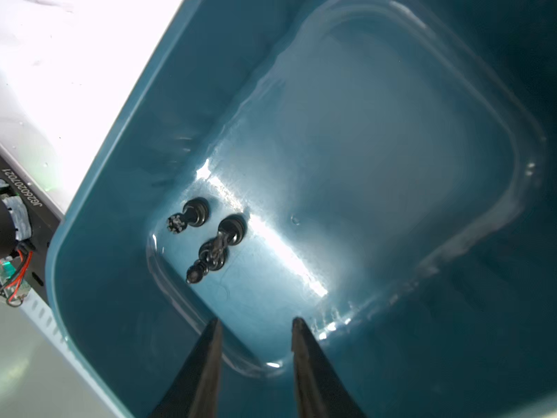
Operator: Find the depth of the spot at pixel x=31, y=365.
A. 0.237 metres B. 0.110 metres
Robot: A. 0.237 metres
Operator: Looking at this photo, what's the depth of the spot at pixel x=316, y=134?
A. 0.065 metres B. 0.133 metres
Robot: B. 0.133 metres
Operator: distance from camera to the spot at pixel x=97, y=245?
A. 0.016 metres B. 0.063 metres C. 0.125 metres D. 0.031 metres
Robot: C. 0.125 metres
Operator: How far away does the spot at pixel x=204, y=289 sit from the point where this was shot?
A. 0.042 metres B. 0.107 metres C. 0.067 metres D. 0.171 metres
Robot: D. 0.171 metres
Operator: Depth check: which is nearer the camera, the spot at pixel x=523, y=93 or the spot at pixel x=347, y=360?
A. the spot at pixel x=347, y=360 B. the spot at pixel x=523, y=93
Robot: B. the spot at pixel x=523, y=93
Operator: If I'm looking through this camera, how far away is the spot at pixel x=515, y=203?
A. 0.123 metres B. 0.071 metres
Robot: A. 0.123 metres
